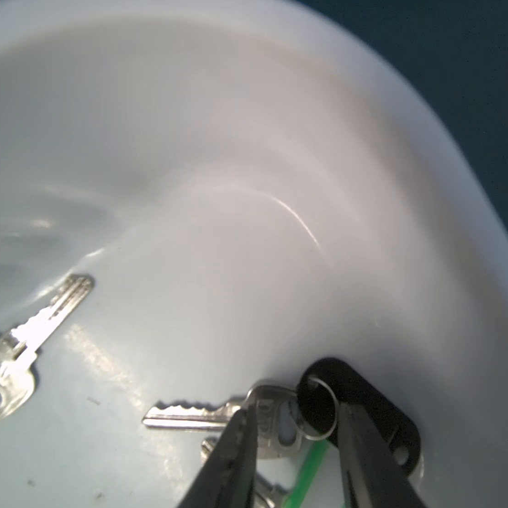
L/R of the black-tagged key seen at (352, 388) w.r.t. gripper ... right
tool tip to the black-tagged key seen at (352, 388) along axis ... 8 mm
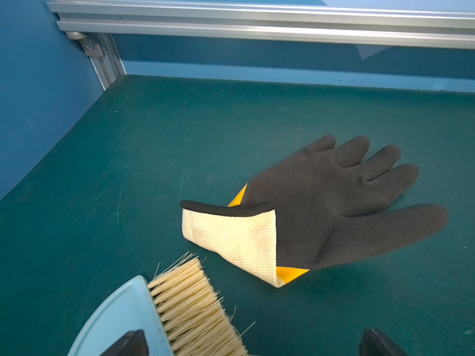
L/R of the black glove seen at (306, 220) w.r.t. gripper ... right
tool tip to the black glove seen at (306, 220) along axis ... 97 mm
